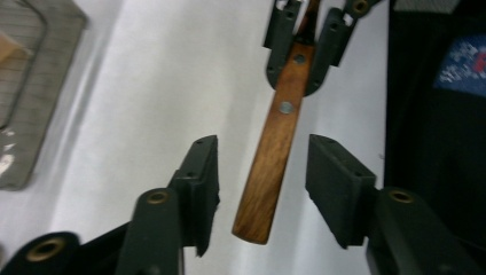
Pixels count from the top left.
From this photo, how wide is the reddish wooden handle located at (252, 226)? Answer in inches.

approximately 0.5 inches

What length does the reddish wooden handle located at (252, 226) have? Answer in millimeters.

approximately 96 millimeters

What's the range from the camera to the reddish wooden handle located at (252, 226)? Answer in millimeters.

approximately 104 millimeters

